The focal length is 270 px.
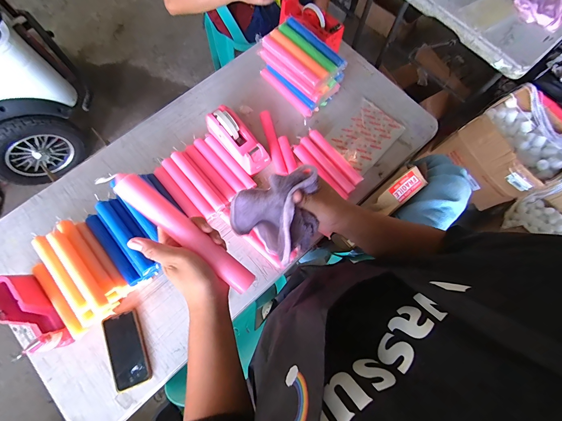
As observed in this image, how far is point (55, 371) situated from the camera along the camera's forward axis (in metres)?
0.600

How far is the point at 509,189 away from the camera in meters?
1.085

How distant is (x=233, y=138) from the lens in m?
0.678

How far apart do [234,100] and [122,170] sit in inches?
14.42

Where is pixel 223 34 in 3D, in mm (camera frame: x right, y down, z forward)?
(-263, -802, 1224)

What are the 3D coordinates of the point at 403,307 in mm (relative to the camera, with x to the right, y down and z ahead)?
(114, 90, 249)

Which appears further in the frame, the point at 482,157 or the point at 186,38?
the point at 186,38

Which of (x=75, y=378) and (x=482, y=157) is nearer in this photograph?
(x=75, y=378)

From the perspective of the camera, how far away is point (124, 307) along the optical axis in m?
0.634

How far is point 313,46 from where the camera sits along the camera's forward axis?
2.233ft

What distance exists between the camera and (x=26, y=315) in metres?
0.558

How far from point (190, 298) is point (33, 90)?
1.367 metres

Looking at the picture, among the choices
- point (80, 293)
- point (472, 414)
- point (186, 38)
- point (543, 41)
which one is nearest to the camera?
point (472, 414)

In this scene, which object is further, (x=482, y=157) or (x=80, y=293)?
(x=482, y=157)

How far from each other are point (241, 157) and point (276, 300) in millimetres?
358

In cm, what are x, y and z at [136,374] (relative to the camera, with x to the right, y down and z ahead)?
(-32.3, 36.7, 60.0)

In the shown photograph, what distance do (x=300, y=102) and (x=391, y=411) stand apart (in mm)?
733

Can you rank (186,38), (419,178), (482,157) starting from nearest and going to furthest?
1. (419,178)
2. (482,157)
3. (186,38)

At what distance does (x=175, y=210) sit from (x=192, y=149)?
450 millimetres

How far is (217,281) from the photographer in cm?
32.1

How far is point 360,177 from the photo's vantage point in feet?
2.314

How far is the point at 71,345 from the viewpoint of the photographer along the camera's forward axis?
608mm

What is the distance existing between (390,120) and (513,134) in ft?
2.449
